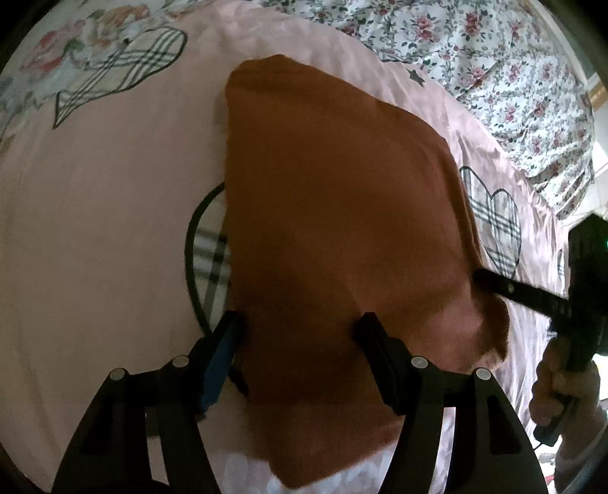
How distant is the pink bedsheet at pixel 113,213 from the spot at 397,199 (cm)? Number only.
19.8
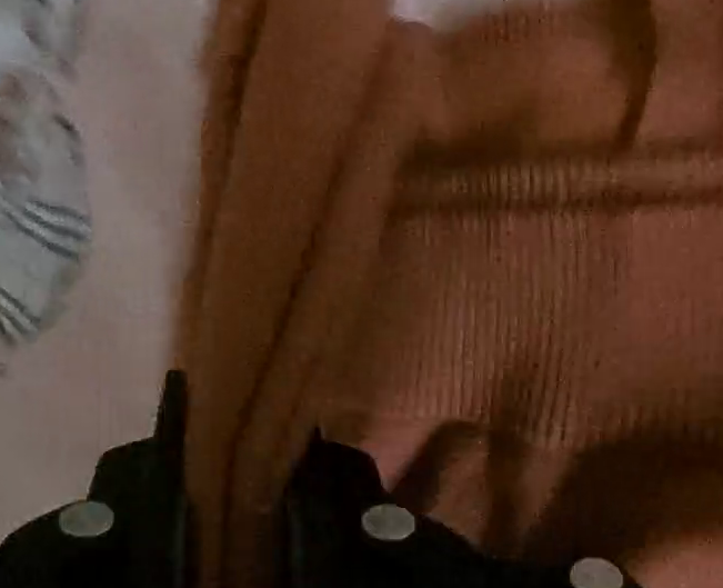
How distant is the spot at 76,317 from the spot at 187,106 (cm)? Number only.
16.1
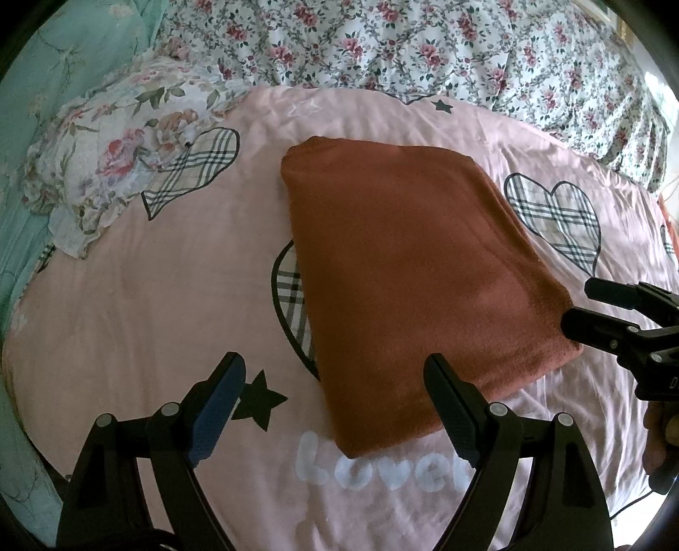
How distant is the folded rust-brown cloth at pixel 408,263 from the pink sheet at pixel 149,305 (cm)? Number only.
25.5
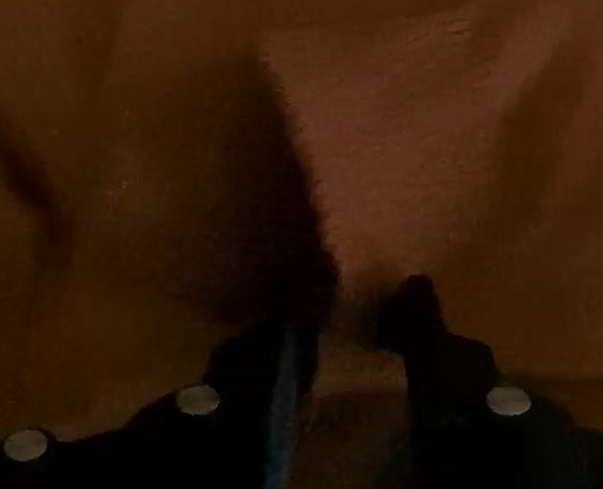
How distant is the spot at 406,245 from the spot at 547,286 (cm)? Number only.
3.9
